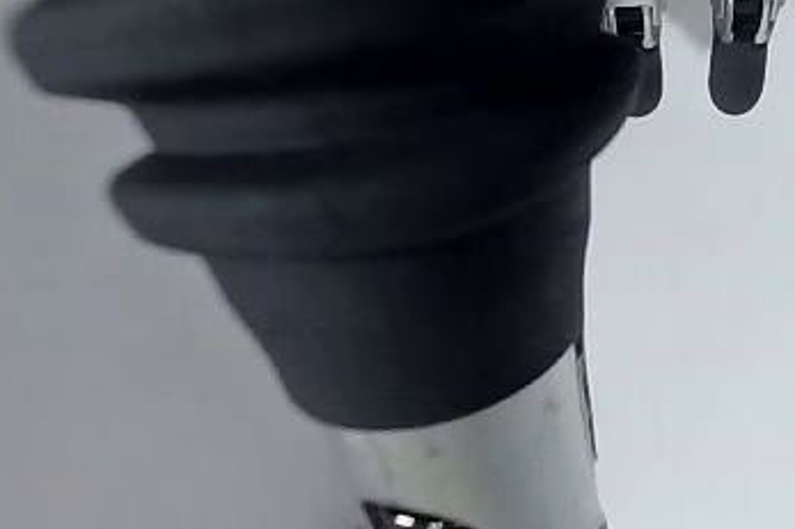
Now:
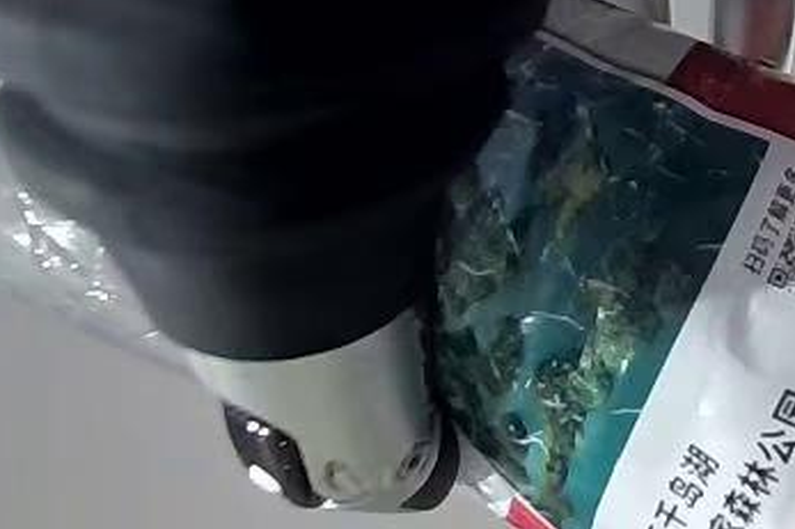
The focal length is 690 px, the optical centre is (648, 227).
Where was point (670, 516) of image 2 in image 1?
out of view
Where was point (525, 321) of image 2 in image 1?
out of view
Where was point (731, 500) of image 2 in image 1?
out of view
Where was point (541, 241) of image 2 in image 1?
out of view
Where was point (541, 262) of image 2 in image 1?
out of view
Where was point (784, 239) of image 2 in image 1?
out of view
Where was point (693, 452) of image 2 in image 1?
out of view
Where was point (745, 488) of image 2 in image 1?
out of view
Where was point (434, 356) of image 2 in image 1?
moved
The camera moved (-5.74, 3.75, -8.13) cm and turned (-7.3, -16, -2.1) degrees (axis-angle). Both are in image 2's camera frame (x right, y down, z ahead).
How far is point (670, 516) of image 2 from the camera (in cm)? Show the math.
Same point in image 1: out of view, so can't triangulate
Estimated depth ~ 7.2 cm
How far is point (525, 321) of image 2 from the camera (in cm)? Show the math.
Same point in image 1: out of view, so can't triangulate
Estimated depth ~ 7.4 cm
